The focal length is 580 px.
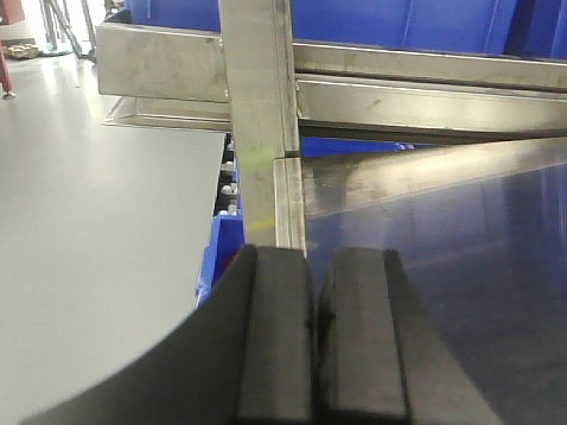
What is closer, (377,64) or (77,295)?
(377,64)

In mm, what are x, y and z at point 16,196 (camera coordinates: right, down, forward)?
(-981, -62, 2216)

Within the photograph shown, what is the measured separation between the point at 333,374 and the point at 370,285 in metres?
0.024

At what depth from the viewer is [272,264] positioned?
0.109 m

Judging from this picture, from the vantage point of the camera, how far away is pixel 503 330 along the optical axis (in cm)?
30.9

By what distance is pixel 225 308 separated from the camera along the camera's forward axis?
0.095 m

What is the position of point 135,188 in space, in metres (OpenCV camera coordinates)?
(-0.558, -0.094, 2.252)

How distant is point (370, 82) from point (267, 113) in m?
0.104

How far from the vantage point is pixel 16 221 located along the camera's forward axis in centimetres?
203.5

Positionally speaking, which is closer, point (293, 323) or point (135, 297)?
point (293, 323)

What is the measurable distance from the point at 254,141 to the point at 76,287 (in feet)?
4.054

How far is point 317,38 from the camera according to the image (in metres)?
0.631

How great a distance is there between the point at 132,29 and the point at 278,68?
148mm

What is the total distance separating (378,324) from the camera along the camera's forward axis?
0.300 feet

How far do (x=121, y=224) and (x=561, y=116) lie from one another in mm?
1611

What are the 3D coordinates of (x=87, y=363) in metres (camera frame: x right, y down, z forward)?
(-0.449, 0.344, 1.415)

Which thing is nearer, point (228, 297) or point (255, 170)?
point (228, 297)

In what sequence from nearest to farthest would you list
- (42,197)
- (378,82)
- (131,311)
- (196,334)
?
(196,334) < (378,82) < (131,311) < (42,197)

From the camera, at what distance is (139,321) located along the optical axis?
1.521 m

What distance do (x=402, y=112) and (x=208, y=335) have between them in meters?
0.493

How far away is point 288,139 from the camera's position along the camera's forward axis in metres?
0.543

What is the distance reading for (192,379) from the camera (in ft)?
0.251

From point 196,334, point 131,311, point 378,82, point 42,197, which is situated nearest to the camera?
point 196,334
